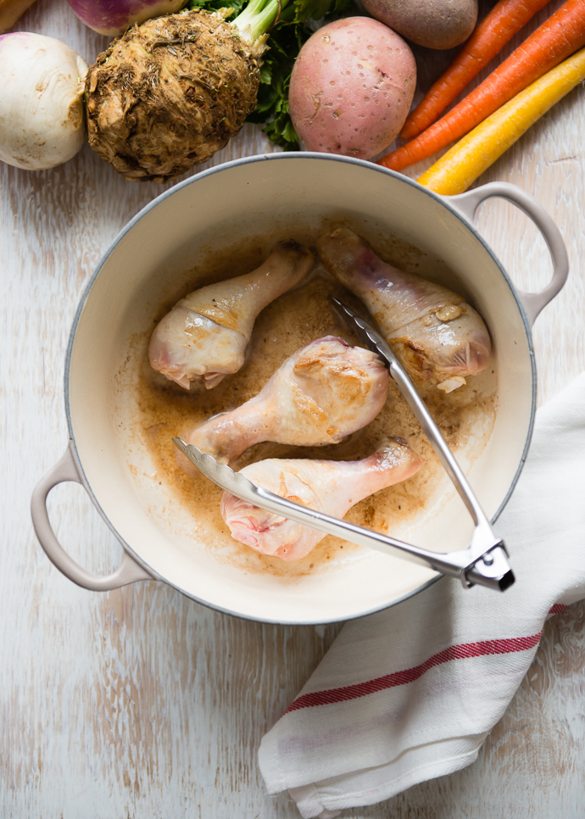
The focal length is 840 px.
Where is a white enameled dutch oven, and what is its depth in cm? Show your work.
Pixel: (278, 217)
Endpoints: (58, 565), (515, 187)
Span in pixels = √((515 − 58)² + (565 − 187)²) = 593 px
Real span ≈ 34.7 cm
Depth = focal length × real span / span in pixels = 840 × 34.7 / 593 = 49.2 cm
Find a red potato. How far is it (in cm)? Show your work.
Pixel: (351, 88)
Endpoints: (327, 153), (376, 20)
Span in pixels = √((376 − 327)² + (153 − 20)²) = 142 px
Real span ≈ 8.5 cm
Depth = focal length × real span / span in pixels = 840 × 8.5 / 142 = 50.3 cm
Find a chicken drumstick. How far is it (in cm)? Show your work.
Pixel: (303, 402)
Endpoints: (197, 446), (385, 368)
Span in pixels = √((385 − 197)² + (446 − 368)²) = 204 px
Real span ≈ 12.4 cm
Depth = focal length × real span / span in pixels = 840 × 12.4 / 204 = 51.1 cm
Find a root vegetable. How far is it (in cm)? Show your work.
Pixel: (170, 94)
Endpoints: (97, 152), (242, 40)
Span in pixels = √((242 − 97)² + (152 − 40)²) = 183 px
Real span ≈ 10.7 cm
Depth = focal length × real span / span in pixels = 840 × 10.7 / 183 = 49.1 cm
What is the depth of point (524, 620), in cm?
51.0
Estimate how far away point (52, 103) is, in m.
0.499
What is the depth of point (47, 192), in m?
0.544
